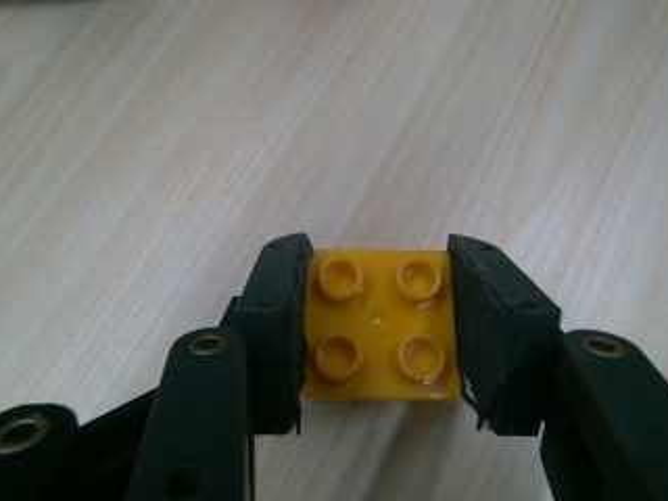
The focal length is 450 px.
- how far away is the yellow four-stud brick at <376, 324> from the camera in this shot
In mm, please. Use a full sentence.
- Relative to the camera, the yellow four-stud brick at <376, 324> sits at a depth of 89 mm.
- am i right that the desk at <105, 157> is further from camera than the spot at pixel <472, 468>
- yep
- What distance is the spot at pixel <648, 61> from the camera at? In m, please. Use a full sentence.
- The spot at pixel <648, 61> lies at roughly 0.139 m from the camera.
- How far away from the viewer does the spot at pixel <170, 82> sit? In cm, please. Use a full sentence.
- Measured from the camera, the spot at pixel <170, 82> is 14.6 cm away.
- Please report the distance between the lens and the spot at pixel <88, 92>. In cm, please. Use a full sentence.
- From the viewpoint of this photo, the spot at pixel <88, 92> is 14.6 cm away.
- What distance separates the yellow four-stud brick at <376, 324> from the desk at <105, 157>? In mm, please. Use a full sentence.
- The segment joining the yellow four-stud brick at <376, 324> and the desk at <105, 157> has a length of 100 mm.
